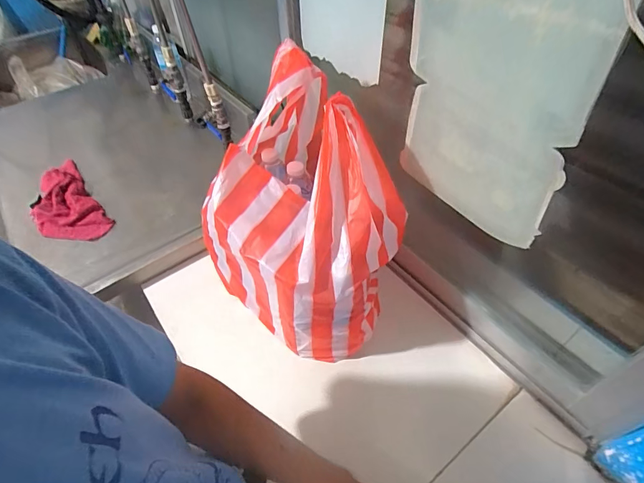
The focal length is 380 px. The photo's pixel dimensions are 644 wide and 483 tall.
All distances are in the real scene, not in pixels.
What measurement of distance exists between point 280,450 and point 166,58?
93.7 cm

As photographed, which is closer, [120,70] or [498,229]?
[498,229]

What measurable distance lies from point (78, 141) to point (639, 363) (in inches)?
50.90

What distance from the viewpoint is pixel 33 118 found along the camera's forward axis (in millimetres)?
1104

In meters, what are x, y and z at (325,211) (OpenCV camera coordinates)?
(0.005, -0.043, 0.545)

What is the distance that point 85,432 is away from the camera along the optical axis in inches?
9.38

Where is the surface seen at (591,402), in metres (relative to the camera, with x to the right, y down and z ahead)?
(0.383, 0.230, 0.540)

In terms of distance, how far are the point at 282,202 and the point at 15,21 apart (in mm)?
1804

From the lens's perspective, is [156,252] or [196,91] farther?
[196,91]

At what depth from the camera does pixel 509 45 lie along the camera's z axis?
414 mm

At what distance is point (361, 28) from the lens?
3.072ft

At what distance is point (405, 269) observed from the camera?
2.339 feet

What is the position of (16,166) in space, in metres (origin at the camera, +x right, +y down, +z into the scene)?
(-0.802, -0.196, 0.997)

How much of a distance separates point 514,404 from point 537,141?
1.382 ft

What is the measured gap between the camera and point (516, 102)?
1.439 feet

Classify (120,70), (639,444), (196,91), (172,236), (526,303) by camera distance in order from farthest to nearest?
(120,70), (196,91), (172,236), (526,303), (639,444)

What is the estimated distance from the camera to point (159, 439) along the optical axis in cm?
31.0

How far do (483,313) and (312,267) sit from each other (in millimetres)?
329

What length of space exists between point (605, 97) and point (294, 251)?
0.527 meters

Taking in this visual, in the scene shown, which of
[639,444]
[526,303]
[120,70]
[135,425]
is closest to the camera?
[135,425]

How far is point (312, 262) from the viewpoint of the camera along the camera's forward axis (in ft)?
1.683

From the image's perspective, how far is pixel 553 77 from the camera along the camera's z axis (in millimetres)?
392
